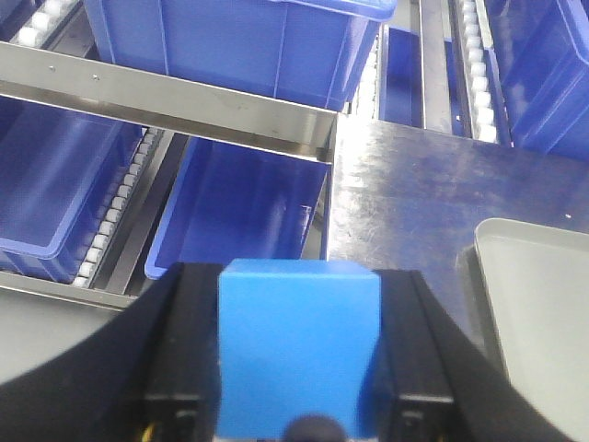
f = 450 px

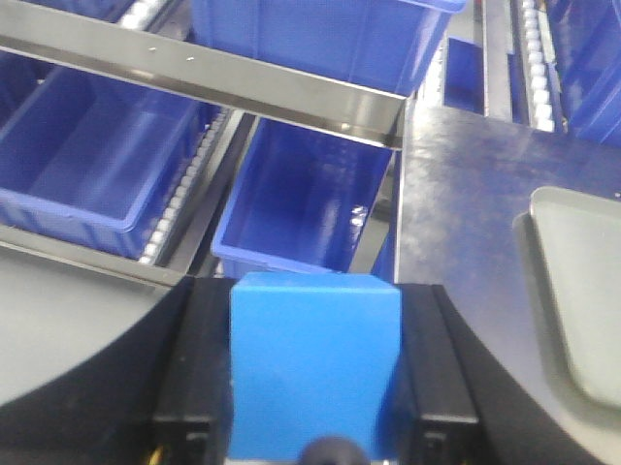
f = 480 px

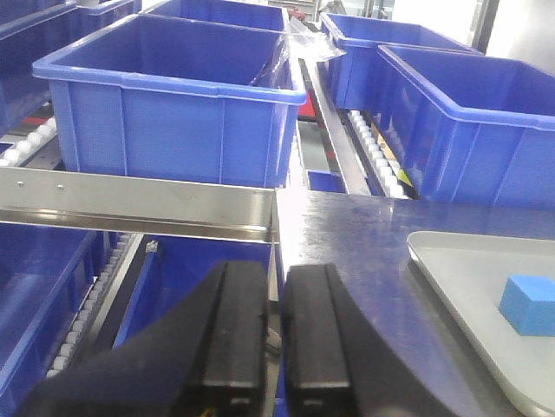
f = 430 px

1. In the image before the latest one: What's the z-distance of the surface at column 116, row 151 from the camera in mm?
About 1289 mm.
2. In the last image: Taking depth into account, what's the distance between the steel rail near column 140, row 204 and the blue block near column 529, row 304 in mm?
About 503 mm.
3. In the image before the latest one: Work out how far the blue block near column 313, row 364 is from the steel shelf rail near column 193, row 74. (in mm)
It's about 674 mm.
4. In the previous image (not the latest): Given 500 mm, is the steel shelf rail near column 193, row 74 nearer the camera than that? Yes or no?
no
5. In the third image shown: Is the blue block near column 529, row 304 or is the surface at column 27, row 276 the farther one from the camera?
The surface at column 27, row 276 lies farther out.
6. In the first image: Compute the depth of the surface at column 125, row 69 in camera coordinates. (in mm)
Approximately 561 mm.
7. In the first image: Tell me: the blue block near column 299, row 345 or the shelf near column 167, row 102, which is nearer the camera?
the blue block
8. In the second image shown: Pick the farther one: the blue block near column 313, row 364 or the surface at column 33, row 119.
The surface at column 33, row 119, it's more distant.
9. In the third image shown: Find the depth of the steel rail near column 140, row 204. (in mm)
Around 638 mm.
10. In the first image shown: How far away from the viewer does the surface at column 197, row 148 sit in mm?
It's about 1056 mm away.
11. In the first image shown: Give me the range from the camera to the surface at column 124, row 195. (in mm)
Roughly 1146 mm from the viewpoint.
